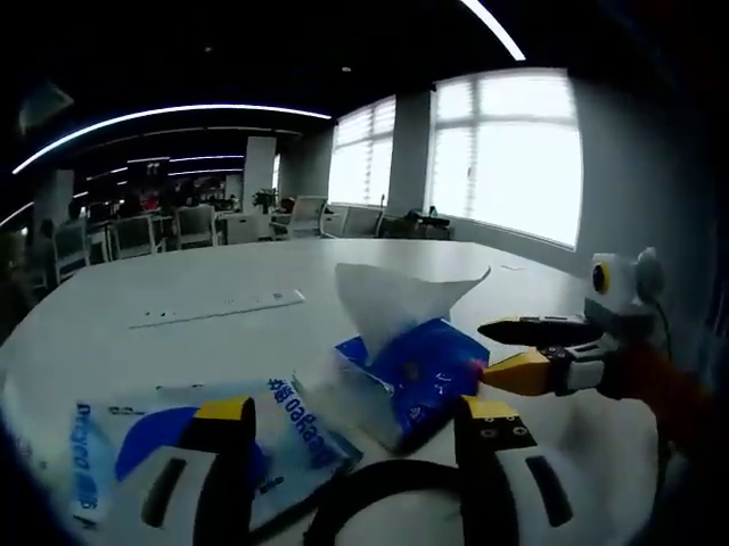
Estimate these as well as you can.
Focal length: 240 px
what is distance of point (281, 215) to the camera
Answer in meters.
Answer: roughly 2.865 m
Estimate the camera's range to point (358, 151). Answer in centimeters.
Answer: roughly 353.0 cm
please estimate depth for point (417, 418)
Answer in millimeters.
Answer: roughly 148 mm
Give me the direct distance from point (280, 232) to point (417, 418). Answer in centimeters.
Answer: roughly 288.9 cm
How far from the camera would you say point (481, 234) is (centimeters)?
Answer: roughly 202.6 cm
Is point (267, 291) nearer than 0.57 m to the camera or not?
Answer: yes
